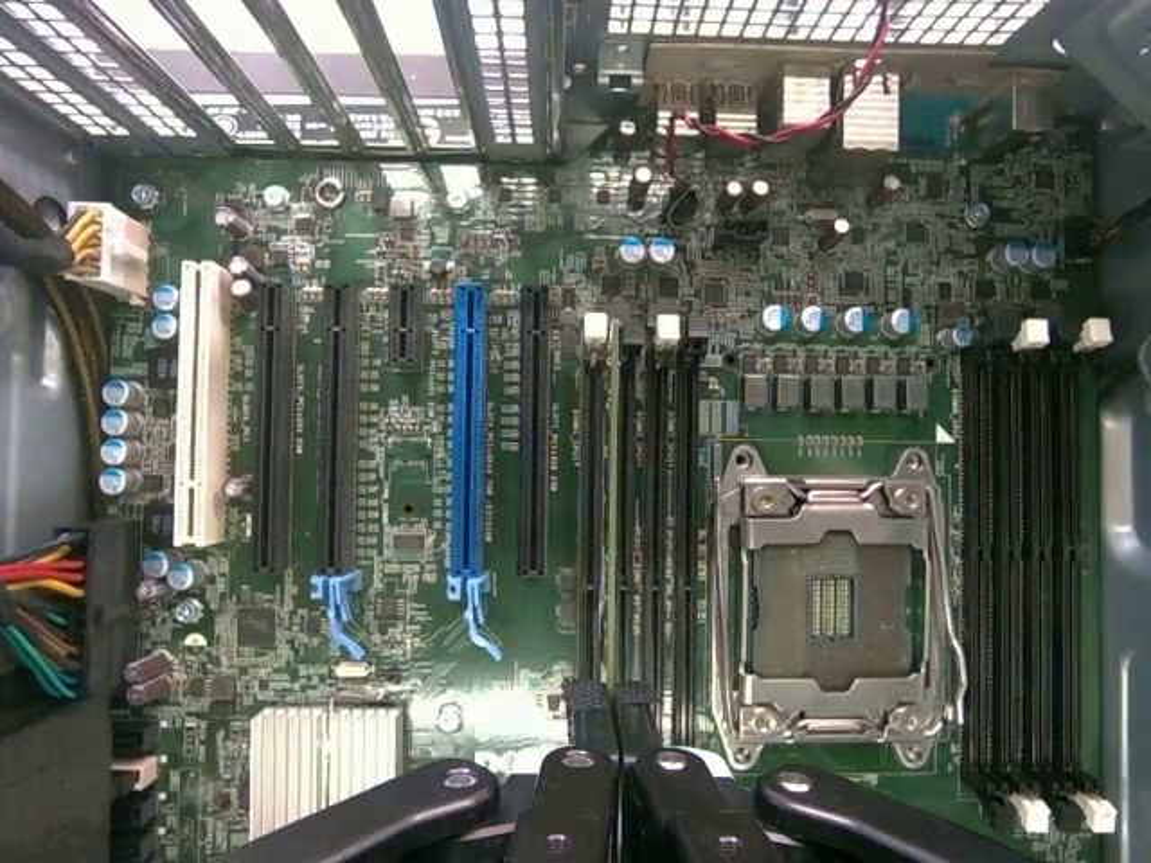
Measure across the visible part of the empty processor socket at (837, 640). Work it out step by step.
Real size ≈ 8.5 cm
Edge pixels: (836, 478), (839, 742)
Apparent size = √((839 − 836)² + (742 − 478)²) = 264 px
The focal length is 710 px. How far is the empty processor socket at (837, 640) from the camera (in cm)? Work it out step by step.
Distance = focal length × real size / apparent size = 710 × 8.5 / 264 = 22.9 cm
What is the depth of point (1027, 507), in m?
0.231
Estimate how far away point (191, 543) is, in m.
0.212
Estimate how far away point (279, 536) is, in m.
0.221
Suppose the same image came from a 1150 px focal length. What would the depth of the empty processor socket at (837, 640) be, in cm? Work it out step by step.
Distance = focal length × real size / apparent size = 1150 × 8.5 / 264 = 37.0 cm
